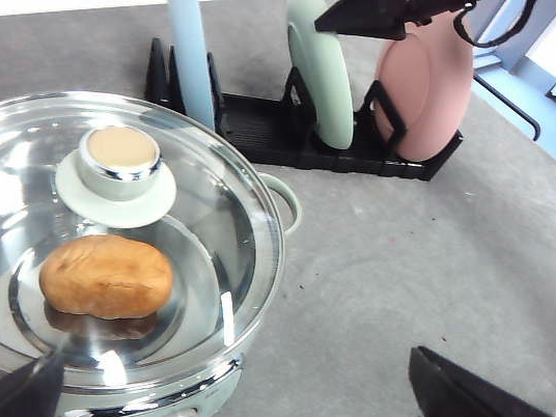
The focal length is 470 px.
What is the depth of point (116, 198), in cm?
27.4
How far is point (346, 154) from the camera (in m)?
0.633
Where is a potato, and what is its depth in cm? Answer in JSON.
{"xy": [109, 277], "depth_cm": 33.0}
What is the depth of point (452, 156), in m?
0.752
